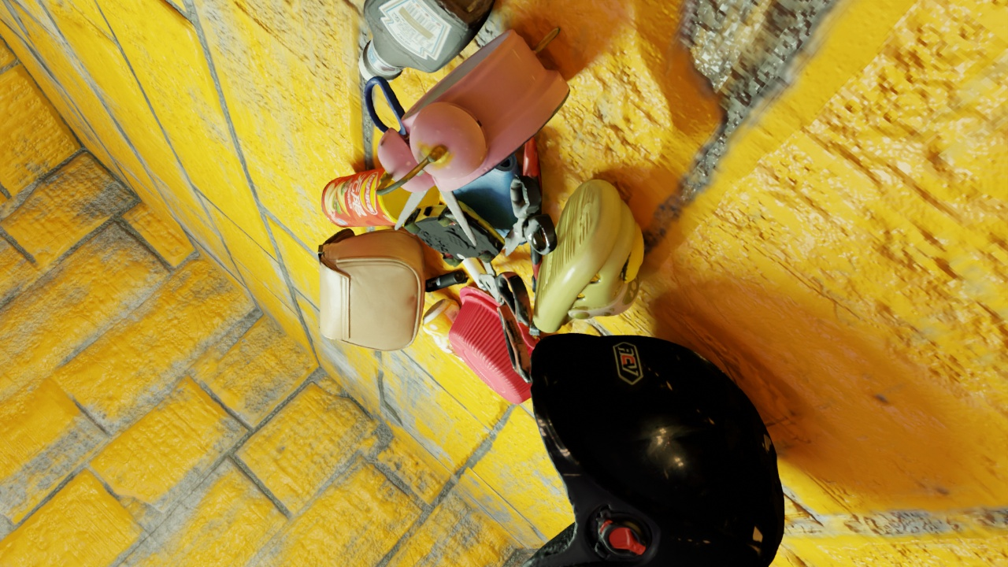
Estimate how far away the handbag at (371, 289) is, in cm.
101.4
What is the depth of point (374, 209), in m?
0.834
